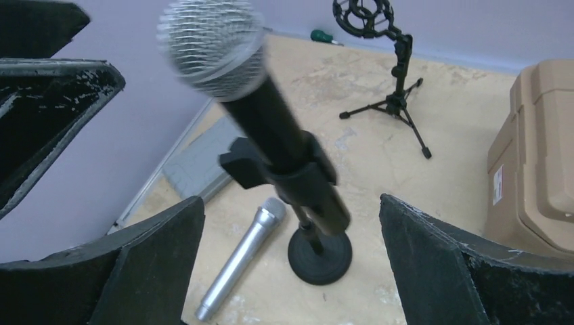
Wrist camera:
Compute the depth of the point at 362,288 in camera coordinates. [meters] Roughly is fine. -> Its depth is about 0.47 meters.
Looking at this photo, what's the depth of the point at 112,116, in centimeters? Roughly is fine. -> 59 centimeters from the camera.
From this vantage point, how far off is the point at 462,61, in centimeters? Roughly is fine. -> 66 centimeters or so.
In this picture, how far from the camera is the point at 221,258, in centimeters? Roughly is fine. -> It's about 54 centimeters away.
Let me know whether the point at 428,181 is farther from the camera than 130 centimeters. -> no
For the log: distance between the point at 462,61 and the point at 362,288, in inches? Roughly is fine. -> I'd say 21 inches.
